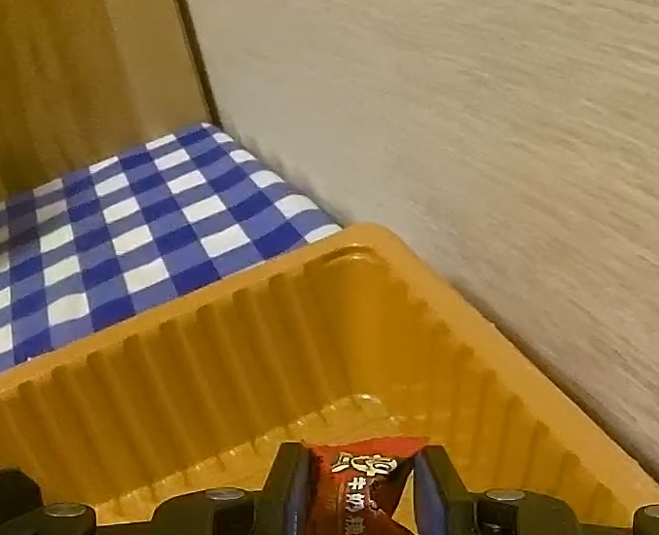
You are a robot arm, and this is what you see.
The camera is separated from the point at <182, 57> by 62.3 centimeters.
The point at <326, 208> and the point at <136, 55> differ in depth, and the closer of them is the point at <326, 208>.
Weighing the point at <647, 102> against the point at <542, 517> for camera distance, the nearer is the point at <542, 517>.
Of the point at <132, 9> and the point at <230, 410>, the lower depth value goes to the point at <230, 410>.
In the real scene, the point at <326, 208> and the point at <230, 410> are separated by 20.2 centimeters, point to point.
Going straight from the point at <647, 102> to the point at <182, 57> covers 51.4 centimeters.
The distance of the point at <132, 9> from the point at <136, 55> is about 4.2 centimeters.
